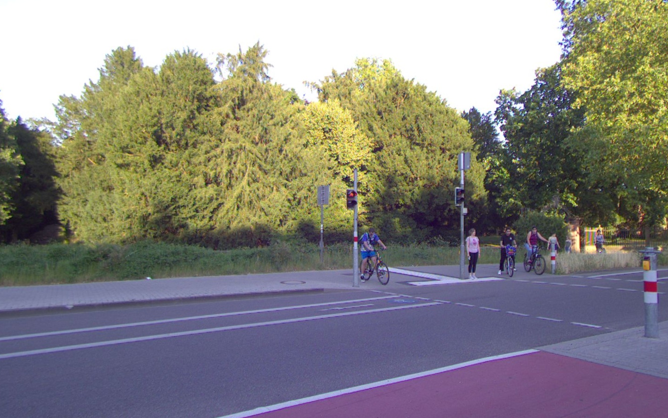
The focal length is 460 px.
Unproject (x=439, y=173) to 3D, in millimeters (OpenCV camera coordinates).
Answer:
(8825, -2885, 38208)

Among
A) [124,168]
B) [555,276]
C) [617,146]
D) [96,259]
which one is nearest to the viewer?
[96,259]

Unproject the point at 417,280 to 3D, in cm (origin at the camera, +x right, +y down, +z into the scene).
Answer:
(267, 220, 1455)

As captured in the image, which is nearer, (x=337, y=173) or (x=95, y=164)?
(x=337, y=173)

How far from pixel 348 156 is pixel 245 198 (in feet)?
31.6

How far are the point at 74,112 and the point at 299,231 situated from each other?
77.6ft

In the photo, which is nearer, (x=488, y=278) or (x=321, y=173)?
(x=488, y=278)

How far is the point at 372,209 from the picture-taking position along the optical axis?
38.8 metres

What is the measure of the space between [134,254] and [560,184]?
4569cm

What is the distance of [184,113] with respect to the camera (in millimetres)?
34279

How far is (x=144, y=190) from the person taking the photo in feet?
99.5

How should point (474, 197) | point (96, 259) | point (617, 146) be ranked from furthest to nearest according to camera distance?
point (474, 197) > point (617, 146) > point (96, 259)

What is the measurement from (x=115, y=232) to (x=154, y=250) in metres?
18.5

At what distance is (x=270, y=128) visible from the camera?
35.0m

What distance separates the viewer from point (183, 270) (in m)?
15.8

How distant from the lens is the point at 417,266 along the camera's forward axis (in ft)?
62.1

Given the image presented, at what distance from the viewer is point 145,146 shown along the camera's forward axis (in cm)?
3226

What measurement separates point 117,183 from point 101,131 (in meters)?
3.76

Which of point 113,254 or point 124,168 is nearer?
point 113,254

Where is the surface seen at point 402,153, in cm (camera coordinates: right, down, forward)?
(581, -453, 3889)

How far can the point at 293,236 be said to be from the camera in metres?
33.0

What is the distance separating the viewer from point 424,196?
123 ft

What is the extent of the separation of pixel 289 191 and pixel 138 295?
24082mm
